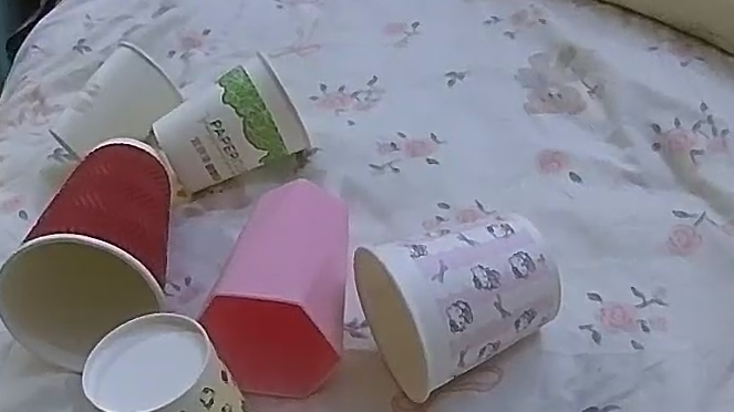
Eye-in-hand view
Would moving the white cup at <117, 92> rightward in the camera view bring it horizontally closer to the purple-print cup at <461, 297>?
yes
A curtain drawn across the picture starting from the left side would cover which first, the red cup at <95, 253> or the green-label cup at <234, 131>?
the red cup
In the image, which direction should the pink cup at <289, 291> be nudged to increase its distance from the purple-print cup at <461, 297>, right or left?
left
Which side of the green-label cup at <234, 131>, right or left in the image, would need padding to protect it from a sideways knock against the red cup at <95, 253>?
left
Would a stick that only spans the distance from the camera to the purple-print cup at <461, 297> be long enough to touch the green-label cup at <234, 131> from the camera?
no
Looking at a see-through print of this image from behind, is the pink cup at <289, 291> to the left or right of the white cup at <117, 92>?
left
